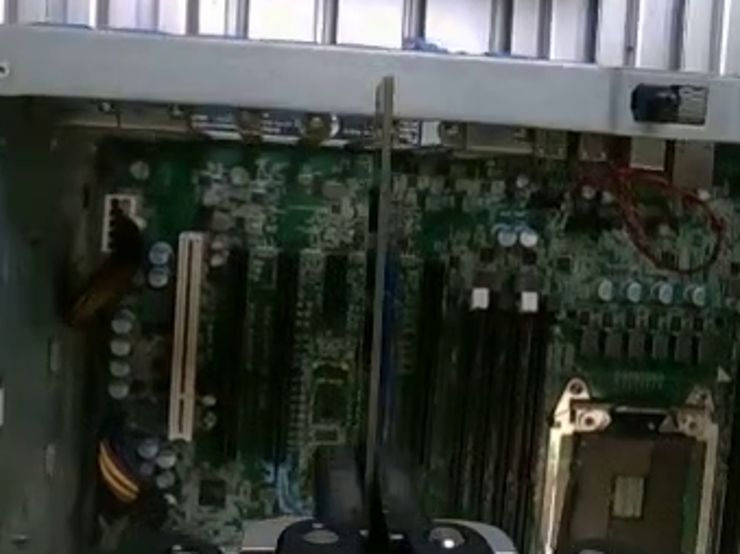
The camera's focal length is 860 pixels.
### Estimate how far from the lens the spot at column 433, row 459 is. (Unit: centimetres)
38.2

### Estimate how far from the lens the spot at column 603, row 319 is. (Unit: centimetres)
38.5

### Estimate how far from the lens the spot at column 42, row 44 is. (Unit: centimetres)
20.0

### Estimate how far from the lens the spot at column 431, row 374 is. (Unit: centimetres)
37.4

### Estimate how far from the lens the spot at column 234, row 387 is. (Unit: centimetres)
36.8

### Estimate how far from the lens the spot at column 121, row 374 is. (Unit: centimetres)
35.7

